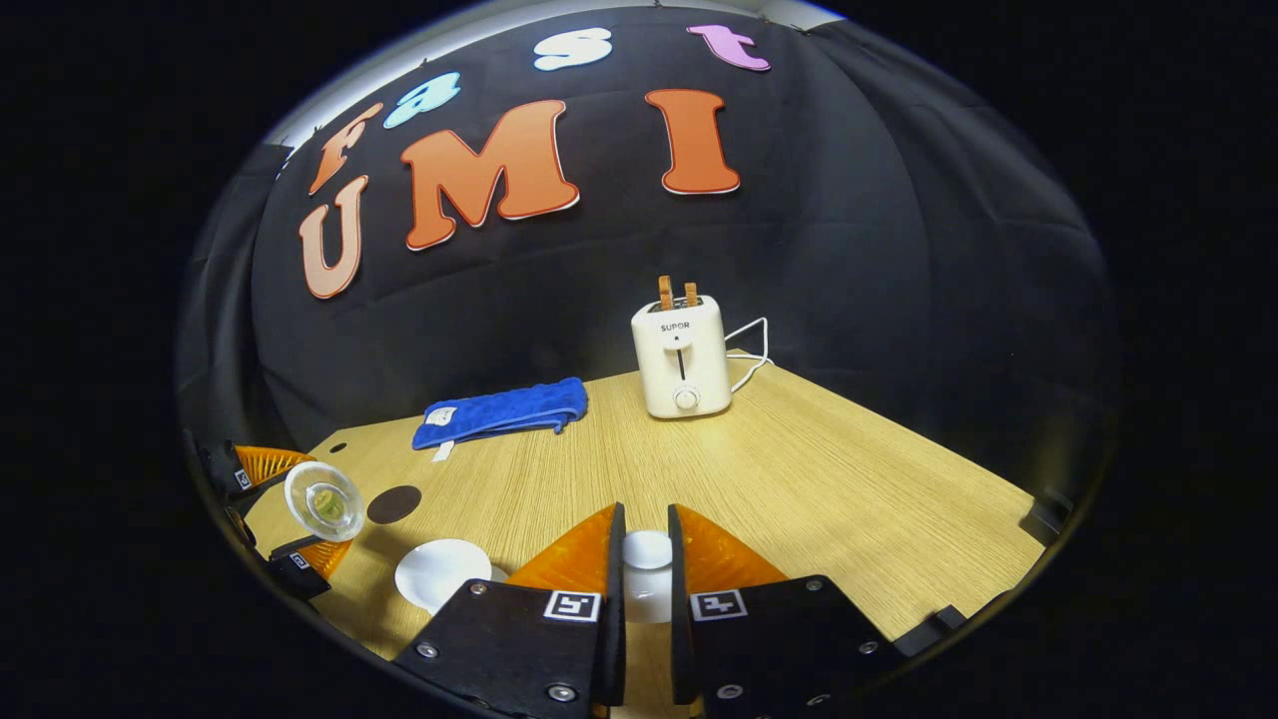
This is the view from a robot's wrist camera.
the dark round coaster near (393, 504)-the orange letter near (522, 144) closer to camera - The dark round coaster.
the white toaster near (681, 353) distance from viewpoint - 0.410 m.
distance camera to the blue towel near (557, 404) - 0.519 m.
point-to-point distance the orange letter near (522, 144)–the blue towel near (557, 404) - 0.583 m.
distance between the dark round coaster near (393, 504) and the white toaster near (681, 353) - 0.453 m.
